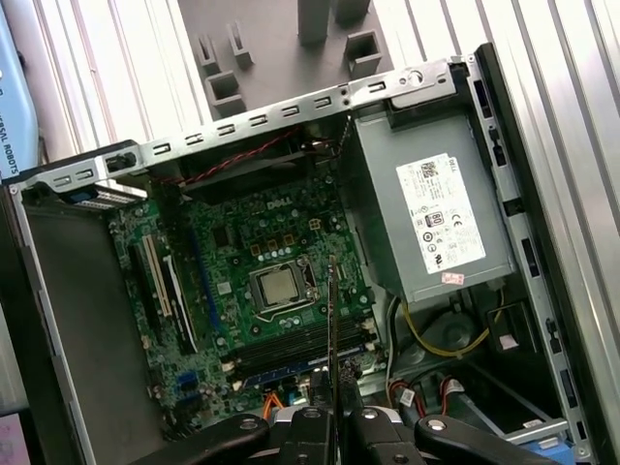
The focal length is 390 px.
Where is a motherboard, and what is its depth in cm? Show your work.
Position in the image: (227, 276)
Endpoints: (134, 315), (357, 260)
Span in pixels = √((357 - 134)² + (315 - 260)²) = 230 px
Physical span ≈ 24.1 cm
Depth = focal length · physical span / span in pixels = 390 · 24.1 / 230 = 40.9 cm
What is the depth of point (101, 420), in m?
0.30
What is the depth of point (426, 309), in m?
0.42
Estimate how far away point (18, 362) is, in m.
0.25
